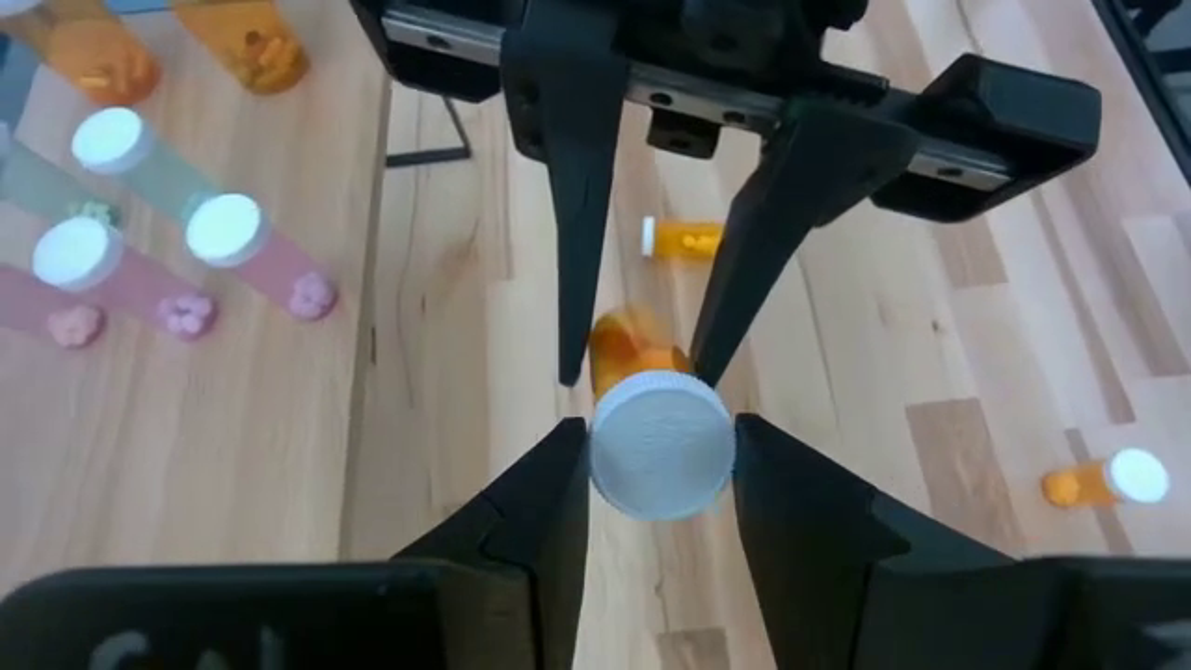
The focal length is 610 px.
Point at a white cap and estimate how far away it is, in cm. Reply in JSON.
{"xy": [663, 438], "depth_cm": 10.0}
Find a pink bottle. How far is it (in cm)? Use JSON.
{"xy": [84, 259], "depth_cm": 20.6}
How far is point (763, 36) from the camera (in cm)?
14.0
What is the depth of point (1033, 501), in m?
0.350
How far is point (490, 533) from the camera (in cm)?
6.5
